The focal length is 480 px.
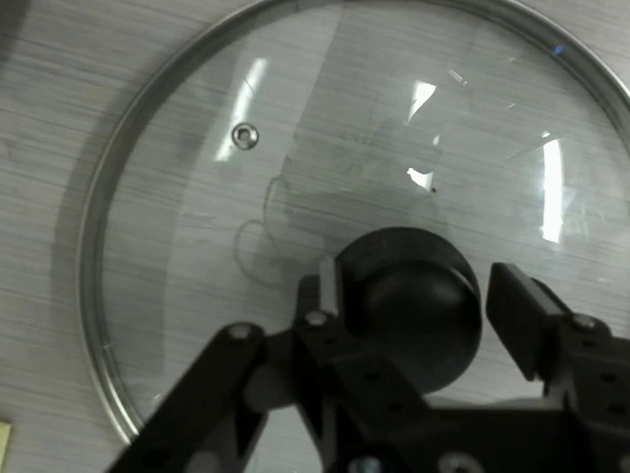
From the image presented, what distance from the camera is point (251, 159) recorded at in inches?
8.10

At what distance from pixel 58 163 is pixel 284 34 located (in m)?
0.109

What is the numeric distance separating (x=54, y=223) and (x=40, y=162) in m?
0.026

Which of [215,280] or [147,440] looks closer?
[147,440]

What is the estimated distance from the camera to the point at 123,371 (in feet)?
0.719

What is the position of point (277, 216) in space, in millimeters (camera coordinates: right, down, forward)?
(-16, -9, 209)

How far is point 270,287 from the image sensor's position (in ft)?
0.701

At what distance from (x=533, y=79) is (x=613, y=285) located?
0.100 metres

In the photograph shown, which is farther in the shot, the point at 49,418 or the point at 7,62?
the point at 49,418

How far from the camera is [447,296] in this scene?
6.05 inches

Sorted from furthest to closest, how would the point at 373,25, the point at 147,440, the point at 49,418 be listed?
the point at 49,418 > the point at 373,25 > the point at 147,440

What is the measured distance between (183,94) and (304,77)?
0.051 metres

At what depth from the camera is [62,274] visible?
0.699 feet

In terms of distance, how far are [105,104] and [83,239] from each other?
5.8 cm

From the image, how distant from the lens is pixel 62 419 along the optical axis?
0.222 meters

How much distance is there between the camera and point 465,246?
0.212m

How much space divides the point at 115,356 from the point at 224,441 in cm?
14.6

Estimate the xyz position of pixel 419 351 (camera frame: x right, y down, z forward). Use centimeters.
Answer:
(3.4, 3.7, 15.6)

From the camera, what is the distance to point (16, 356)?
0.218 m

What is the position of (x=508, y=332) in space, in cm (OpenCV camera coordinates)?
(6.0, 3.0, 14.8)

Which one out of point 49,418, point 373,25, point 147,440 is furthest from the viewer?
point 49,418

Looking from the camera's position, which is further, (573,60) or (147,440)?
(573,60)

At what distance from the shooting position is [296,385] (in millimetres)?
118
